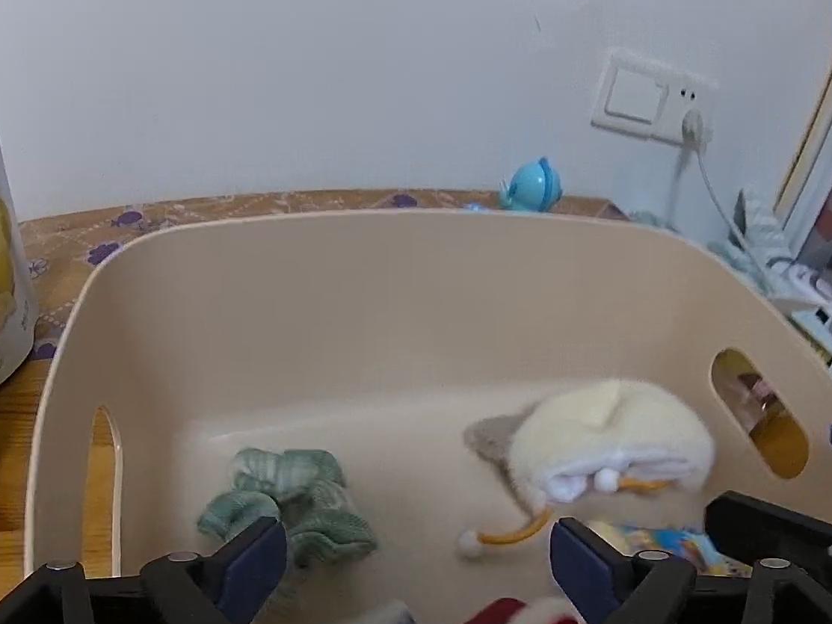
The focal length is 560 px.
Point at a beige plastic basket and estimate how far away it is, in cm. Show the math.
Pixel: (356, 334)
Edges: (441, 211), (471, 615)
Size in the image = √((471 − 441)² + (615 − 211)²) = 405 px
Actual size ≈ 17.7 cm
Distance = focal length × actual size ÷ size in the image = 560 × 17.7 ÷ 405 = 24.5 cm
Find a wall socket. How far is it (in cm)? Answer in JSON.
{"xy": [643, 98], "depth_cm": 50.3}
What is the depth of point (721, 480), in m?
0.266
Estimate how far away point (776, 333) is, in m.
0.231
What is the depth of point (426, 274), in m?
0.252
